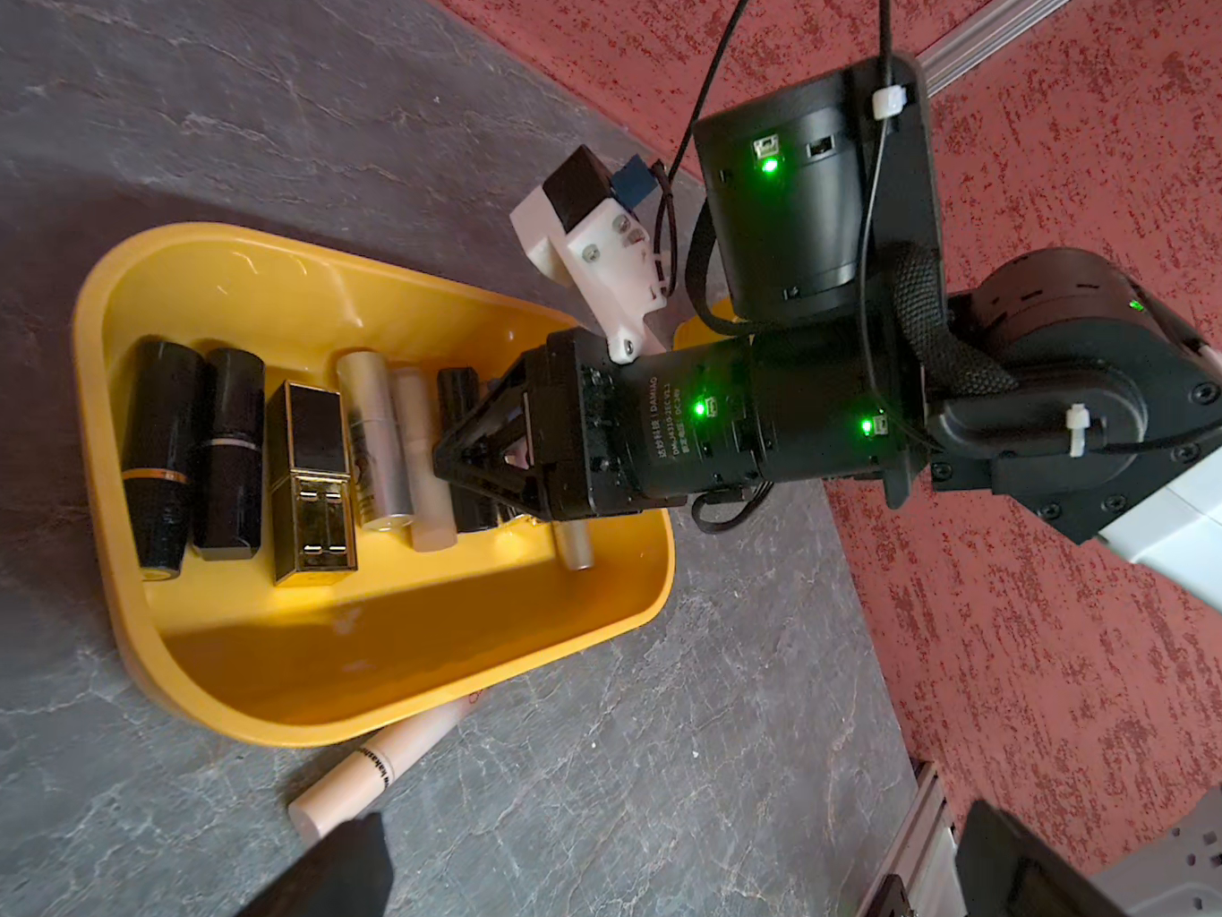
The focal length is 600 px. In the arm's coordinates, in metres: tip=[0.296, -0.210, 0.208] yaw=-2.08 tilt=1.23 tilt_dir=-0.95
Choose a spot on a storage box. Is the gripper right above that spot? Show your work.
Storage box: pixel (277, 665)
Spot straight below the gripper: (217, 872)
Gap right in the image: about -0.004 m
Gap up in the image: about 0.064 m
Image right, in the arm's axes = (cos(yaw), sin(yaw)) = (cos(-2.08), sin(-2.08)) = (-0.487, -0.873)
Image up, in the arm's axes = (-sin(yaw), cos(yaw)) = (0.873, -0.487)
Move = gap right * image right + gap up * image up = -0.004 * (-0.487, -0.873) + 0.064 * (0.873, -0.487) = (0.058, -0.028) m
Goal = tip + move = (0.296, -0.210) + (0.058, -0.028) = (0.354, -0.238) m
Distance to move = sqrt(0.058^2 + (-0.028)^2) = 0.064 m
Lined up (within 0.02 m)? 0.064 >= 0.02, so no
